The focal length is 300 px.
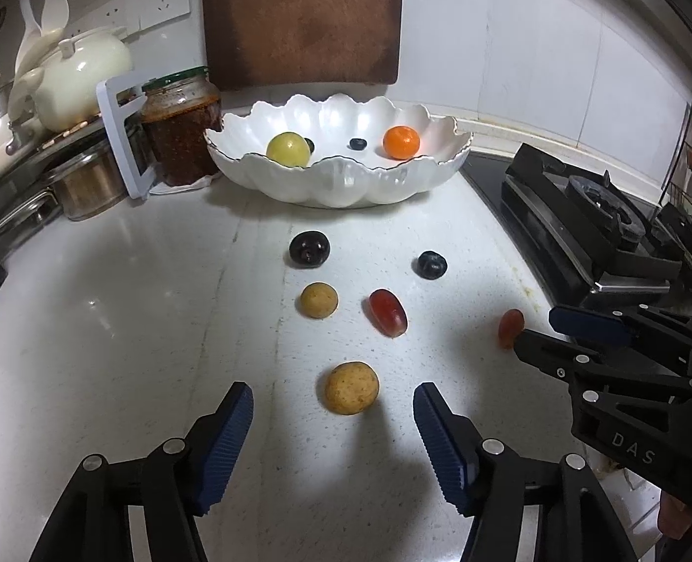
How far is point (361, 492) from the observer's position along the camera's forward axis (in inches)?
4.56

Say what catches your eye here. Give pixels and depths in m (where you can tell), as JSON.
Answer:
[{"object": "tan round fruit", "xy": [352, 387], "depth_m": 0.134}, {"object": "smaller tan fruit", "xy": [319, 299], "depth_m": 0.178}, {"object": "blueberry", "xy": [432, 265], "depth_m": 0.210}, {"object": "yellow-green fruit", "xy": [288, 149], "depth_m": 0.291}, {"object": "wooden cutting board", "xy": [301, 28]}, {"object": "scalloped white bowl", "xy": [336, 186], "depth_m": 0.218}]

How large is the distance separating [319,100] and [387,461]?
1.516 feet

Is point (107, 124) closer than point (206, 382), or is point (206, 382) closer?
point (206, 382)

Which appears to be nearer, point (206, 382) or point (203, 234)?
point (206, 382)

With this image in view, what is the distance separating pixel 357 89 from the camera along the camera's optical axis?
1.295 ft

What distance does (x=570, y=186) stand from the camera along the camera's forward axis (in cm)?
26.7

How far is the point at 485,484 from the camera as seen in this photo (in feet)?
0.191

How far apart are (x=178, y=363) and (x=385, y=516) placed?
5.75 inches

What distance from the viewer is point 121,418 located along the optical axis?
0.131 meters

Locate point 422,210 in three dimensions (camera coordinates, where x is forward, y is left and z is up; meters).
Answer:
(0.283, -0.074, 0.069)

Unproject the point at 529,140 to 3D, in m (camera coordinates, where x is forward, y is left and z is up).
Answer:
(0.435, -0.333, 0.261)

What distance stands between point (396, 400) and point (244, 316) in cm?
10.8

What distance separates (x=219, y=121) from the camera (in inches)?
11.97

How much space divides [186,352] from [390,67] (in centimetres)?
41.8

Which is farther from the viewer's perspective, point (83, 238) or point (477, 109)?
point (477, 109)

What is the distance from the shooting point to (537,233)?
263 mm

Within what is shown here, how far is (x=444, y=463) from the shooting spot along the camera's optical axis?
73 millimetres
